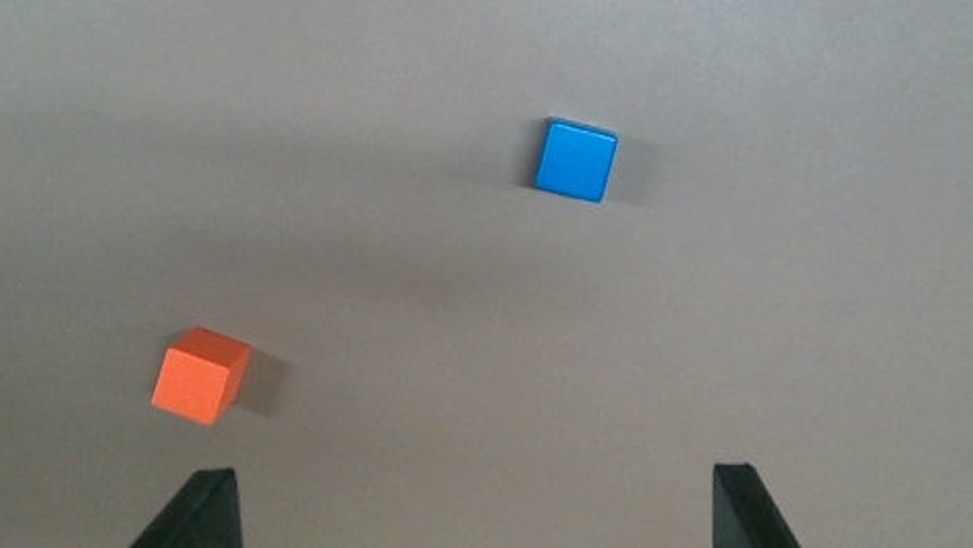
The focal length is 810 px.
(1) Lateral offset direction of the blue block at [577, 160] relative to the TCP: left or right?
A: left B: right
Solution: B
(2) Give the vertical distance between the gripper's pointing direction and the blue block at [577, 160] in the hand-mounted camera view.
A: up by 2.9 centimeters B: down by 2.9 centimeters
Solution: A
(3) Would the gripper still be short of the blue block at [577, 160] after advancing 70 centimeters in the direction it points?
A: Yes B: No
Solution: B
